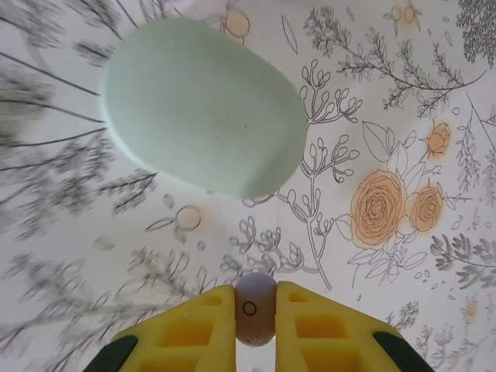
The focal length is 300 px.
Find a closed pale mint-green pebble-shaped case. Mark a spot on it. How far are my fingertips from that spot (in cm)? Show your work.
Where the fingertips would meet: at (254, 301), depth ≈ 9.3 cm
Closed pale mint-green pebble-shaped case: at (202, 115), depth ≈ 7.6 cm
Forward = object depth − fingertip depth = 7.6 − 9.3 = -1.7 cm
Right of the fingertips ≈ -1.3 cm
Down from the fingertips ≈ -5.3 cm
Straight-line distance = √(forward² + right² + down²) = √((-1.7)² + (-1.3)² + (-5.3)²) = 5.7 cm
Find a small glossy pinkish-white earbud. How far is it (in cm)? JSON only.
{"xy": [254, 306], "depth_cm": 8.4}
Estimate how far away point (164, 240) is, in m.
0.104
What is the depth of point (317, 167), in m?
0.130
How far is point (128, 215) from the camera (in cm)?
9.7
